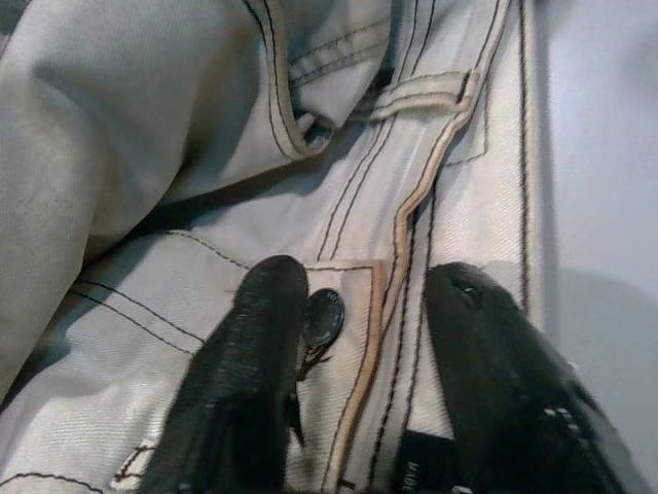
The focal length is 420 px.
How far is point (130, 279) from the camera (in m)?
0.140
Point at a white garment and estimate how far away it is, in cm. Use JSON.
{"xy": [142, 107], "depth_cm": 11.6}
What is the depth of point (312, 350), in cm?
10.7
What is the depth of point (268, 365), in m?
0.065
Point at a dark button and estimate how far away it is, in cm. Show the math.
Pixel: (325, 316)
Opposite edges: (319, 346), (330, 289)
Apparent size = √((330 − 319)² + (346 − 289)²) = 58 px
True size ≈ 1.6 cm
Depth = focal length × true size / apparent size = 420 × 1.6 / 58 = 11.6 cm
